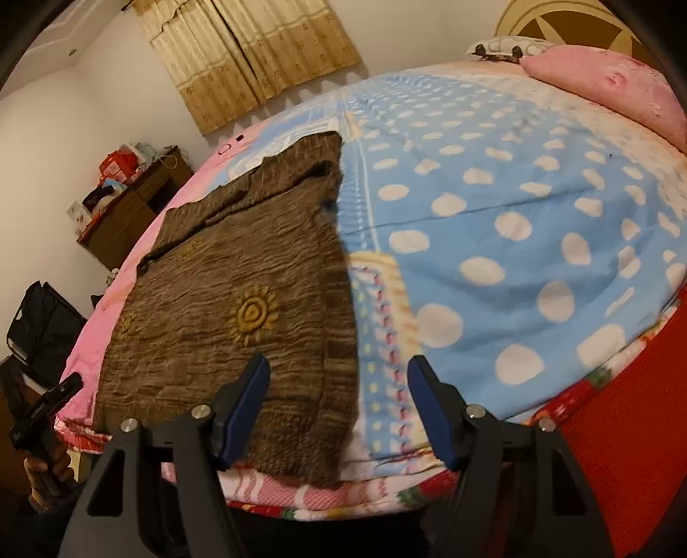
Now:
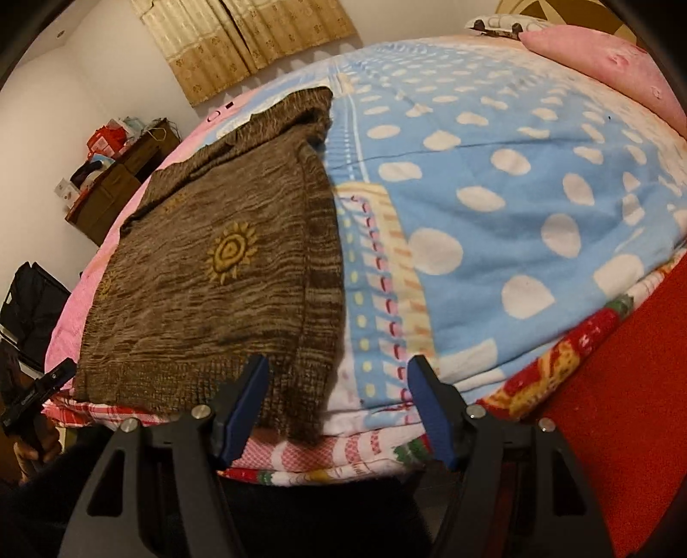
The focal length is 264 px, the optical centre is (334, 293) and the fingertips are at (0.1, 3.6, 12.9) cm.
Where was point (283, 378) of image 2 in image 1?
[306, 435]
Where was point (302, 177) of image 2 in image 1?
[318, 245]
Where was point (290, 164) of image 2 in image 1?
[305, 226]
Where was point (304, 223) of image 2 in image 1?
[321, 295]
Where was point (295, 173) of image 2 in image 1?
[310, 239]
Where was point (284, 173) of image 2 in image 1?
[300, 236]
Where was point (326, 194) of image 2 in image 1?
[341, 266]
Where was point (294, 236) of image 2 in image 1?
[312, 307]
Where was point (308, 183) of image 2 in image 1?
[323, 252]
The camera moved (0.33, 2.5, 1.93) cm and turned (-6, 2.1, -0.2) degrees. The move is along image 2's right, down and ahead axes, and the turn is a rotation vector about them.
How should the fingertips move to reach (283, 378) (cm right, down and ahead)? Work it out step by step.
Same point in image 1: (306, 435)
Lens distortion: too large to triangulate
Depth ~ 11.8 cm
Right of the camera ~ -2.4 cm
Down from the camera ~ 4.0 cm
Offset = (right, down, depth) - fingertips = (-2.4, 4.0, 11.8) - (0.1, 3.6, 12.9) = (-2.5, 0.4, -1.1) cm
If I closed now, would that point be between the fingertips? maybe
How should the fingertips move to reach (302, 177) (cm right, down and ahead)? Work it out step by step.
Same point in image 1: (318, 245)
Lens distortion: too large to triangulate
Depth ~ 17.3 cm
Right of the camera ~ -2.3 cm
Down from the camera ~ -8.2 cm
Offset = (right, down, depth) - fingertips = (-2.3, -8.2, 17.3) - (0.1, 3.6, 12.9) = (-2.4, -11.8, 4.4) cm
If I closed now, would that point be between the fingertips? no
